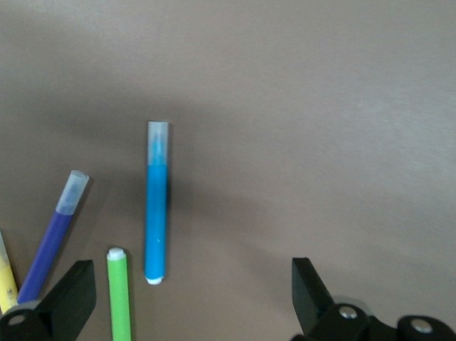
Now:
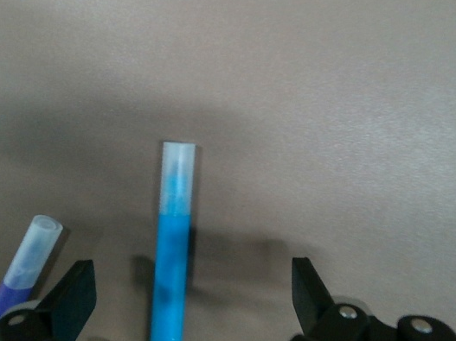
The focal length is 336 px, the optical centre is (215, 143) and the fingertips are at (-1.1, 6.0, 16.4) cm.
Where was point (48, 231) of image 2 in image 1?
[81, 179]
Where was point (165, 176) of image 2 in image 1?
[150, 143]
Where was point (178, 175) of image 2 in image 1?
[158, 142]
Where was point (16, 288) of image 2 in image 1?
[63, 214]
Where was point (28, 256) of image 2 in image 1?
[69, 195]
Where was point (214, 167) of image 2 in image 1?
[191, 140]
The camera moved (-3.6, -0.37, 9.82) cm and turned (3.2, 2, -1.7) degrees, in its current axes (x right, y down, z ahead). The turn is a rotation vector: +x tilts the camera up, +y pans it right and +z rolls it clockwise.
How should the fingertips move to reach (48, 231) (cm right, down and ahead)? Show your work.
Match in image 1: (81, 179)
Lens distortion: small
Without the rotation = (81, 179) rotated by (-3.2, -2, 1.7) degrees = (65, 195)
Shift in y = 195 - 231 = -36 px
Pixels from centre = 195 - 143 = 52 px
Depth = (focal length * move down - pixels from centre * move ahead) / shift = (336 * (-0.37) - 52 * 9.82) / (-36) = (-124.32 - 510.64) / (-36) = -634.96 / (-36) = 17.6 cm
Right of the camera = (x - centre x) * depth / focal length = (48 - 215) * 17.6 / 336 = -8.7 cm
Down from the camera = (y - centre y) * depth / focal length = (231 - 143) * 17.6 / 336 = 4.6 cm
From the fingertips = (right, down, depth) - fingertips = (-8.7, 4.6, 17.6) - (-1.1, 6.0, 16.4) = (-7.6, -1.4, 1.2) cm
Between the fingers? no
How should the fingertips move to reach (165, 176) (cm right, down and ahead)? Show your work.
Match in image 1: (150, 143)
Lens distortion: small
Without the rotation = (150, 143) rotated by (-3.2, -2, 1.7) degrees = (137, 160)
Shift in x = 137 - 165 = -28 px
Pixels from centre = 137 - 215 = -78 px
Depth = (focal length * move right - pixels from centre * move ahead) / shift = (336 * (-3.6) - (-78) * 9.82) / (-28) = (-1209.6 - (-765.96)) / (-28) = -443.64 / (-28) = 15.8 cm
Right of the camera = (x - centre x) * depth / focal length = (165 - 215) * 15.8 / 336 = -2.4 cm
Down from the camera = (y - centre y) * depth / focal length = (176 - 143) * 15.8 / 336 = 1.6 cm
From the fingertips = (right, down, depth) - fingertips = (-2.4, 1.6, 15.8) - (-1.1, 6.0, 16.4) = (-1.3, -4.4, -0.6) cm
Between the fingers? no
